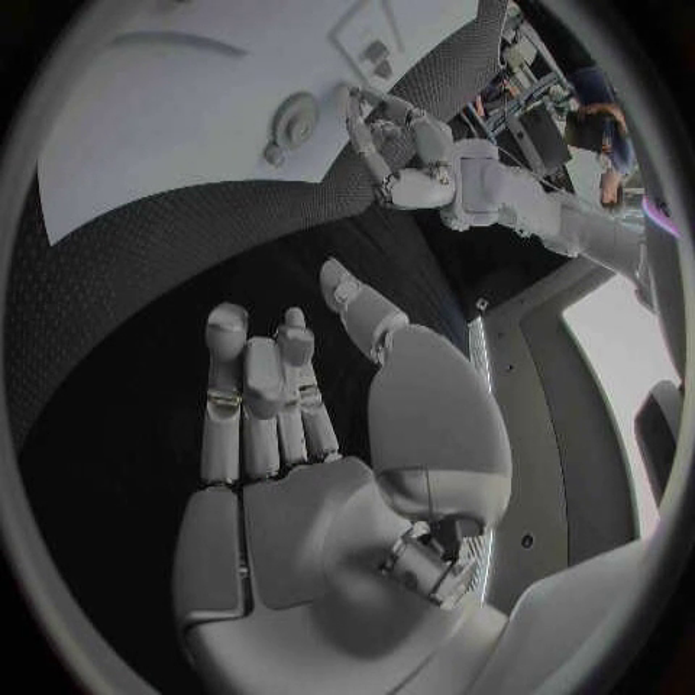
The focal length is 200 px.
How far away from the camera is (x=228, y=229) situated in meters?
0.232

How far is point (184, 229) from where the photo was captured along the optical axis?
0.537 feet

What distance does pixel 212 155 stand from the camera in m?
0.121

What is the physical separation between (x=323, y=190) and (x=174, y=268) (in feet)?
1.033

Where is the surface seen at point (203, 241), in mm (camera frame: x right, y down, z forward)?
(-185, -112, 204)

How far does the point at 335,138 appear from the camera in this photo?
23.5 centimetres

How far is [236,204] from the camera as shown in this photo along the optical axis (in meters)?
0.210

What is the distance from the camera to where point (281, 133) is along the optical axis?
153 millimetres

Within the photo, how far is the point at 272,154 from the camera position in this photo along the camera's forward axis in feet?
0.555

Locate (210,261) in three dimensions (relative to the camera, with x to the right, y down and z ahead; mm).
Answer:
(-204, -105, 248)

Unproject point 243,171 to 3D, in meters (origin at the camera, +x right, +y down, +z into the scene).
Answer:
(-0.112, -0.159, 0.170)

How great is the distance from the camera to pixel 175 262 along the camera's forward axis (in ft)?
0.606

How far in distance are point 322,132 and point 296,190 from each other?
0.105 meters

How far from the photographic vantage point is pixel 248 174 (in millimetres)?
179
